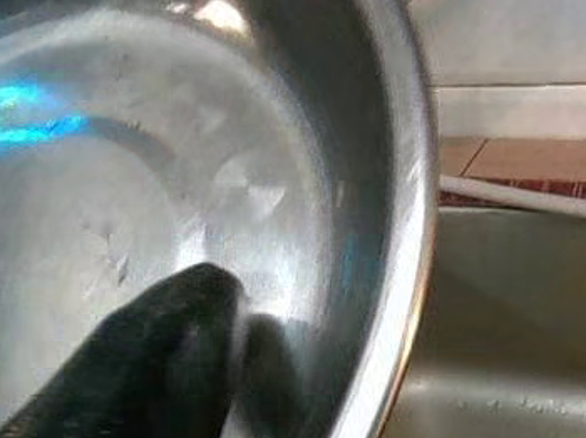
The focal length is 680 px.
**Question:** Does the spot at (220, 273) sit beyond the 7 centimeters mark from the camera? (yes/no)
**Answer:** yes

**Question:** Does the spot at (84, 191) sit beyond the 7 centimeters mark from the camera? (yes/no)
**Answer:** yes

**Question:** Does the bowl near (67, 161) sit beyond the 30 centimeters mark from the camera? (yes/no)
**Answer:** no

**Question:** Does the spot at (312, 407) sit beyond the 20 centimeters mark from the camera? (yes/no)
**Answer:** no

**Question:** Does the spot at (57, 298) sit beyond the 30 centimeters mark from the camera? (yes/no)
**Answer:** no

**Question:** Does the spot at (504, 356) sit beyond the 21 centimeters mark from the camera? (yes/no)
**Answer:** yes

